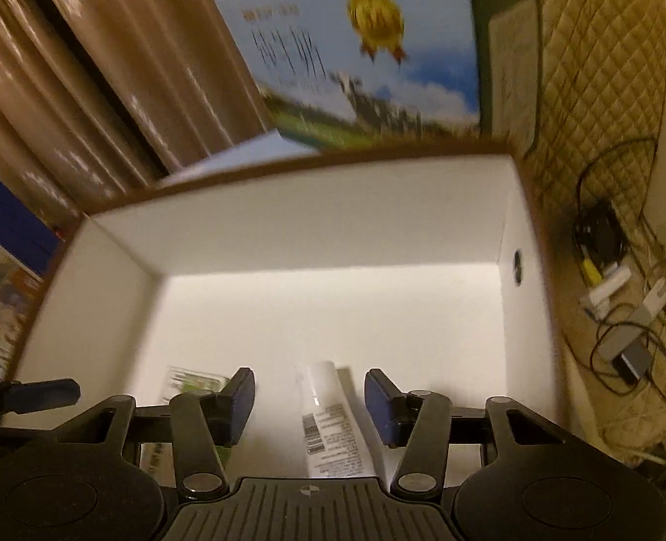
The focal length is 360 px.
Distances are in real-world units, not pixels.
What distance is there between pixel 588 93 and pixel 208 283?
1.791 feet

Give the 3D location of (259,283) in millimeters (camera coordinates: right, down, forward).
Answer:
(-64, 11, 315)

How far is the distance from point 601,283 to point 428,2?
53.4 cm

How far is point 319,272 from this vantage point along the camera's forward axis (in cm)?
30.3

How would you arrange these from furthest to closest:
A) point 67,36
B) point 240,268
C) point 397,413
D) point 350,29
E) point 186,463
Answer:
point 67,36, point 240,268, point 350,29, point 397,413, point 186,463

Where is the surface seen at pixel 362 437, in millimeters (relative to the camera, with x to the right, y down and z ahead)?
(19, 102, 208)

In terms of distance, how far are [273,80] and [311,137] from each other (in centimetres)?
7.7

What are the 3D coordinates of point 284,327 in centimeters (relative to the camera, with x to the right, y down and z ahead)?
(-3.8, 4.5, 28.4)

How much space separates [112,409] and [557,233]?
672mm

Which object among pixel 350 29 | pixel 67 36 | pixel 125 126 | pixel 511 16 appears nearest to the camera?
pixel 511 16

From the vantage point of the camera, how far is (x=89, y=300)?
27.8 cm

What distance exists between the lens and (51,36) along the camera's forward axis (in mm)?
787

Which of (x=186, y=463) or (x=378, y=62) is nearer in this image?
(x=186, y=463)

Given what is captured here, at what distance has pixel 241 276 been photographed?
12.78 inches

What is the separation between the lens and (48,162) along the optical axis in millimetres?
1191

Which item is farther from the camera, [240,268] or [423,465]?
[240,268]

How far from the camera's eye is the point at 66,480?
44mm

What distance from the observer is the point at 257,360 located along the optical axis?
275mm

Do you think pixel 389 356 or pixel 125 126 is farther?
pixel 125 126

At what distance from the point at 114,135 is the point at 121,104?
124 millimetres

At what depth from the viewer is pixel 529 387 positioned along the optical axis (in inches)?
6.10

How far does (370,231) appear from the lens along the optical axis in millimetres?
253

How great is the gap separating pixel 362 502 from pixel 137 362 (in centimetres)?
32.1
